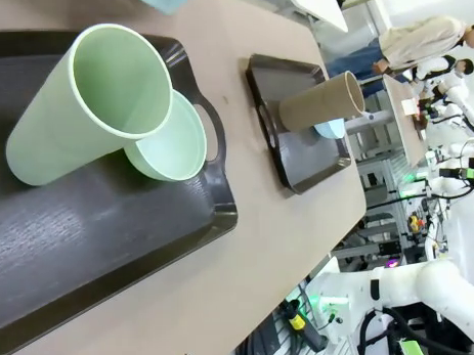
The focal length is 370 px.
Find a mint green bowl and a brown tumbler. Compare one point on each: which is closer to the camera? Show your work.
Mint green bowl: pixel (173, 143), depth ≈ 43.5 cm
Brown tumbler: pixel (317, 103), depth ≈ 67.8 cm
Depths: 43.5 < 67.8
Answer: mint green bowl
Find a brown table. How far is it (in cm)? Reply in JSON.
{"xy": [250, 272], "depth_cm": 57.8}
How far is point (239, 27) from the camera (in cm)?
67.8
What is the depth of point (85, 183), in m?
0.356
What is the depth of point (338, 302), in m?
1.005
